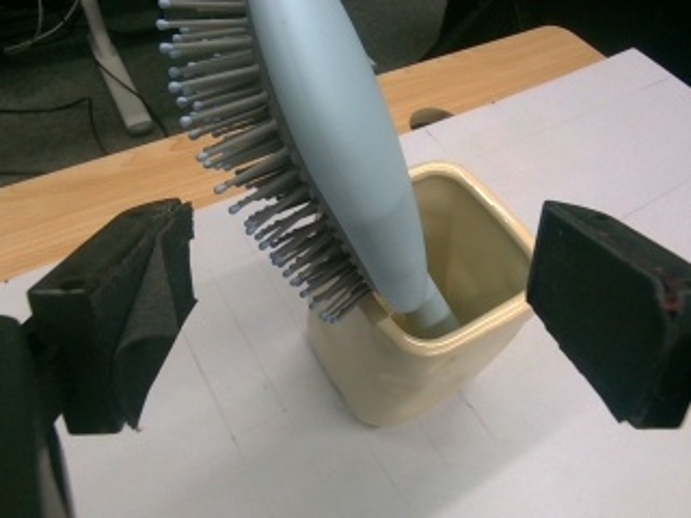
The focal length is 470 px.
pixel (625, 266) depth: 7.9 centimetres
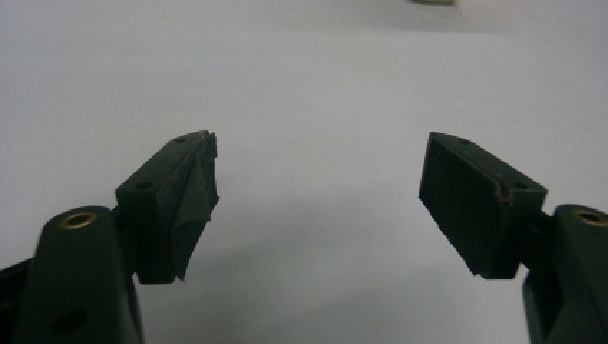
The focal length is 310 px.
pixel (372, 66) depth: 21.8 centimetres
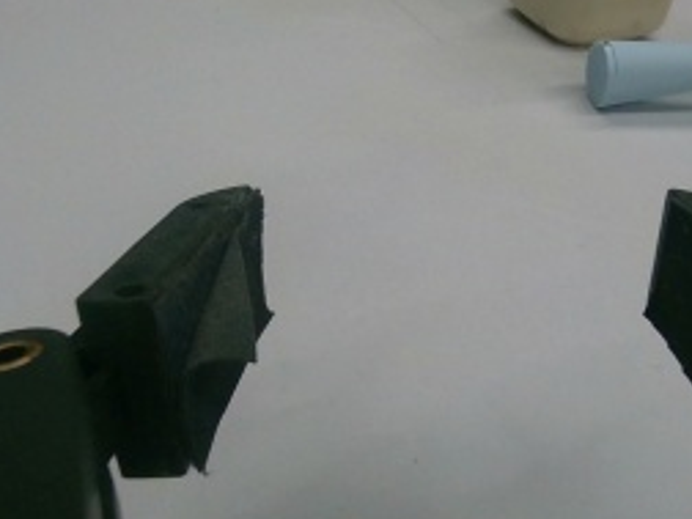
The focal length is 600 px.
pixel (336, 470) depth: 14.4 centimetres
